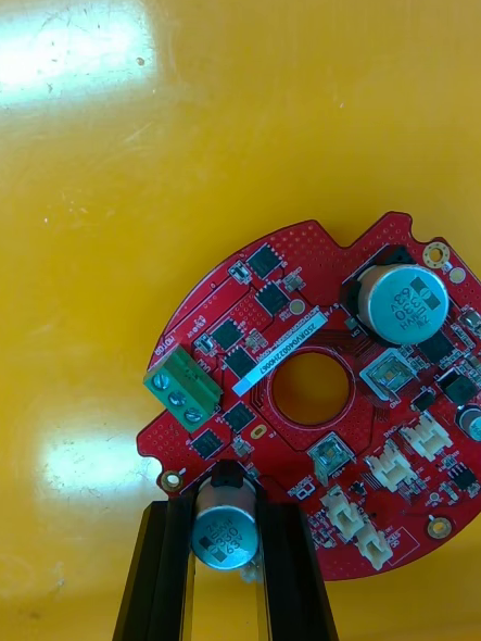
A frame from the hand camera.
Seen from the camera, the round red circuit board @ (291, 271) lies at a depth of 11 centimetres.
Between the point at (247, 20) and the point at (121, 428), the more distant from the lens is the point at (121, 428).
Relative to the camera, the point at (121, 154) sits at a depth of 10 centimetres.
As the crow flies, the point at (121, 154) to the round red circuit board @ (291, 271) is 5 centimetres.
In the real scene, the point at (121, 428) and the point at (24, 343) are separated by 4 centimetres, point to point.
